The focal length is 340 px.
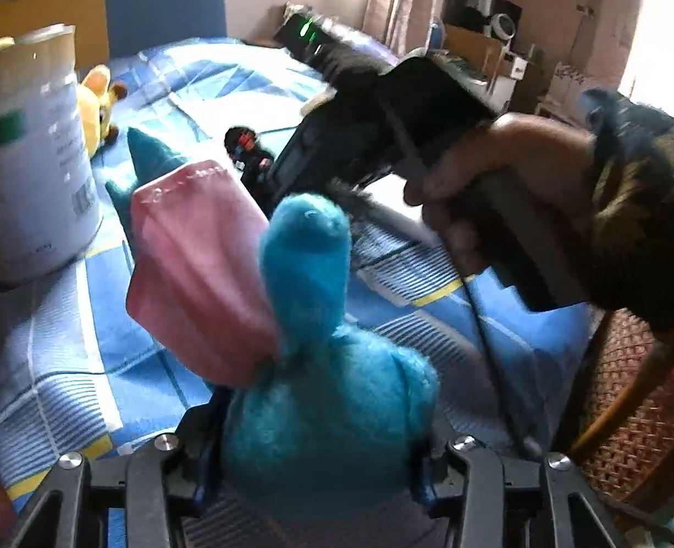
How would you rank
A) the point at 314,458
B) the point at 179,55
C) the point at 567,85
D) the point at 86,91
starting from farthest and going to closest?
the point at 567,85 > the point at 179,55 > the point at 86,91 > the point at 314,458

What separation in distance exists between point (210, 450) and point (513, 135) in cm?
16.6

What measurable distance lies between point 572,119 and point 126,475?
299.0cm

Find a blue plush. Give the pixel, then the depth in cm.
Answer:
(328,387), 7.8 cm

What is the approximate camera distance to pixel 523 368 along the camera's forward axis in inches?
7.02

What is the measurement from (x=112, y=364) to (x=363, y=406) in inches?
5.48

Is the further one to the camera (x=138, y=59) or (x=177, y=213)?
(x=138, y=59)

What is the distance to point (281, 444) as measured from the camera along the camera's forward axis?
7.3 centimetres

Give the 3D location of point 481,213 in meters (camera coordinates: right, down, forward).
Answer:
(0.070, -0.029, 0.151)

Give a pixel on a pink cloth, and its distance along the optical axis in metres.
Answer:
[200,278], 0.083 metres

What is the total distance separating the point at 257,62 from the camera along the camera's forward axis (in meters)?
0.53

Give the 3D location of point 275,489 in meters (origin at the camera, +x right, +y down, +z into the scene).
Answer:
(-0.015, 0.054, 0.072)

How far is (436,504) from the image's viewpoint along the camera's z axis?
2.48 inches

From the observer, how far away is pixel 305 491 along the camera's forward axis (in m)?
0.07

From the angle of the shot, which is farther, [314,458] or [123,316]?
[123,316]

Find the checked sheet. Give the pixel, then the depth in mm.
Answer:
[59, 344], 140 mm

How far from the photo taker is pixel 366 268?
22.9cm

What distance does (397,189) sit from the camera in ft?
0.94

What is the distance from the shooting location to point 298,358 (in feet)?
0.27

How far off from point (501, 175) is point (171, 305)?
14.3cm
